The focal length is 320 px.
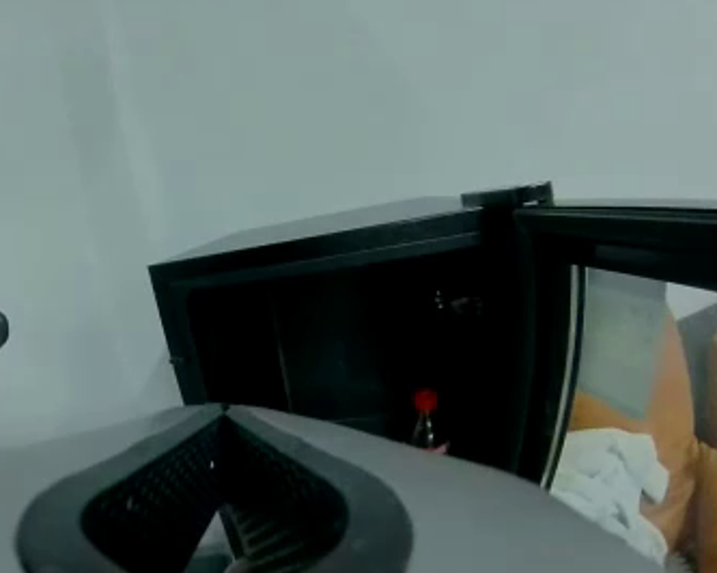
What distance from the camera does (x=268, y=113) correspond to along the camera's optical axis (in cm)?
55.7

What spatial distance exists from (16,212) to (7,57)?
33.2cm

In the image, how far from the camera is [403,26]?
537 mm

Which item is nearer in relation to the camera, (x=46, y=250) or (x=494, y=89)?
(x=46, y=250)

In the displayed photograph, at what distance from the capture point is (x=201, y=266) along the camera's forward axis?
0.291 meters

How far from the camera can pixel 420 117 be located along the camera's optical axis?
589mm

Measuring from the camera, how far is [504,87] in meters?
0.583

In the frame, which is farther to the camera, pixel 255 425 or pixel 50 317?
pixel 50 317

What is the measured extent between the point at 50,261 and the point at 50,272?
0.072 feet

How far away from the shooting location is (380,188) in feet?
2.034

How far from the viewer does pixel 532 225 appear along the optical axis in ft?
0.835

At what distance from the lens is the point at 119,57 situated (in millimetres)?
471

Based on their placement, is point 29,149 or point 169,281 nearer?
point 169,281

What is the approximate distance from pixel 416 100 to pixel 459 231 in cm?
40.3

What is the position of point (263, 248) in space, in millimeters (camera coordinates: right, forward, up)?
(-86, 292, 35)

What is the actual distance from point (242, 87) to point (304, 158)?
7.51 inches

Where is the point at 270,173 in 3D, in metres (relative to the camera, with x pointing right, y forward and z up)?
(-0.161, 0.590, 0.219)

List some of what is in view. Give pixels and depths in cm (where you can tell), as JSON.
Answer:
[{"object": "red cap", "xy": [425, 403], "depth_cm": 41.0}, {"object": "open fridge", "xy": [339, 317]}]
